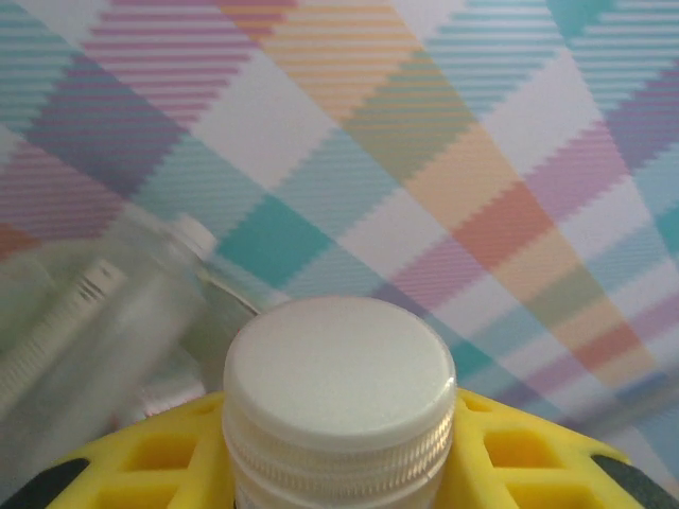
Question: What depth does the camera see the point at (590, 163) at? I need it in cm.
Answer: Looks like 41.4 cm.

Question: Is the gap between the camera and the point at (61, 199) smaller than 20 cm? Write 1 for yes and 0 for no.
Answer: 0

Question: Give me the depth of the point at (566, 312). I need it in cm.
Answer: Roughly 56.6 cm from the viewpoint.

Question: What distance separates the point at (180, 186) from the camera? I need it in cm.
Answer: The point at (180, 186) sits about 36.2 cm away.

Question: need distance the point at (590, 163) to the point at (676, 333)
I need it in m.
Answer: Just about 0.421 m.

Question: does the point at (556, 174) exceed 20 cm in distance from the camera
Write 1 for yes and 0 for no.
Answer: 1

